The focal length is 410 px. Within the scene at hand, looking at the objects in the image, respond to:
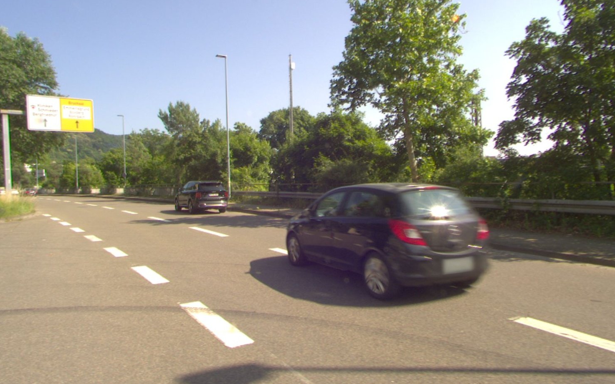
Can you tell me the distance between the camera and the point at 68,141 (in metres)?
33.5

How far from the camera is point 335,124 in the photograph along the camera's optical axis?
21504mm

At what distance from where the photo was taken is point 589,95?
11677 millimetres

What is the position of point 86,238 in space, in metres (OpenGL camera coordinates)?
(-6.34, -1.28, -11.55)

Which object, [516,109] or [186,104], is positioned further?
[186,104]

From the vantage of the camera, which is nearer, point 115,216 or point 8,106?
point 115,216

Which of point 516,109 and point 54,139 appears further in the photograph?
point 54,139

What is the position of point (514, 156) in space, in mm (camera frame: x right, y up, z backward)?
(6118, 1027, -12328)

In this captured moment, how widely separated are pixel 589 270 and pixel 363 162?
13593mm

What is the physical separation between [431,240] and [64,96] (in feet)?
104

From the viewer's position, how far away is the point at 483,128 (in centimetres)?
1959

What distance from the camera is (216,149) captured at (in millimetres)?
32675

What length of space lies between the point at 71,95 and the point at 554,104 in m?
31.0

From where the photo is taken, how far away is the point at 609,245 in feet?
28.7

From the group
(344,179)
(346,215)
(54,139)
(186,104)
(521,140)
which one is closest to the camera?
(346,215)

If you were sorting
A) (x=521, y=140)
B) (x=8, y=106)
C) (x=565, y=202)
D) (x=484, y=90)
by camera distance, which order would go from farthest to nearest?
(x=8, y=106), (x=484, y=90), (x=521, y=140), (x=565, y=202)

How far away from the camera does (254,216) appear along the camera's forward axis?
19.6 m

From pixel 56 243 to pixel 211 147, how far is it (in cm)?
2291

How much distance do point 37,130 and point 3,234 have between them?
17969 millimetres

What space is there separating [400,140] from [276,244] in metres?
11.7

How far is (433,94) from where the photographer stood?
1399cm

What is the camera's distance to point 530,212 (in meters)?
11.6

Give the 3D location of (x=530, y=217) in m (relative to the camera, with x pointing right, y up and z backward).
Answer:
(6.16, -0.68, -11.59)
